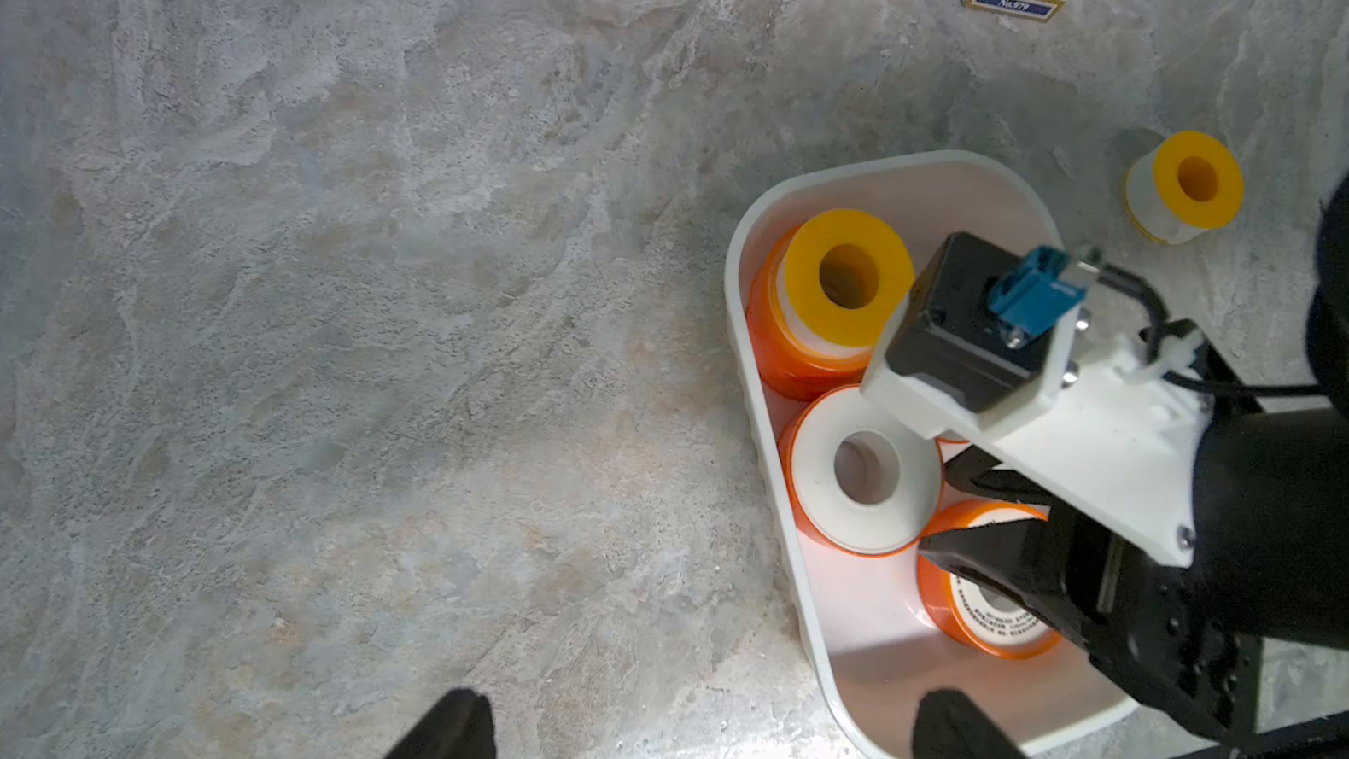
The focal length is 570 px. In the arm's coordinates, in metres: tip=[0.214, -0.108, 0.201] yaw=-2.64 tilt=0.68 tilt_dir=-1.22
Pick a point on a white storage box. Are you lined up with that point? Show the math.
White storage box: pixel (749, 362)
Going straight down, the gripper lands at: (661, 577)
Error right in the image ≈ 0.035 m
Error up in the image ≈ 0.088 m
Image right, in the arm's axes = (cos(yaw), sin(yaw)) = (cos(-2.64), sin(-2.64)) = (-0.877, -0.481)
Image up, in the arm's axes = (-sin(yaw), cos(yaw)) = (0.481, -0.877)
Move = error right × image right + error up × image up = 0.035 × (-0.877, -0.481) + 0.088 × (0.481, -0.877) = (0.012, -0.094) m
Target = tip + move = (0.214, -0.108) + (0.012, -0.094) = (0.226, -0.202) m
Length of the move = √(0.012² + (-0.094)²) = 0.095 m
Lined up (within 0.02 m)? 0.095 ≥ 0.02, so no
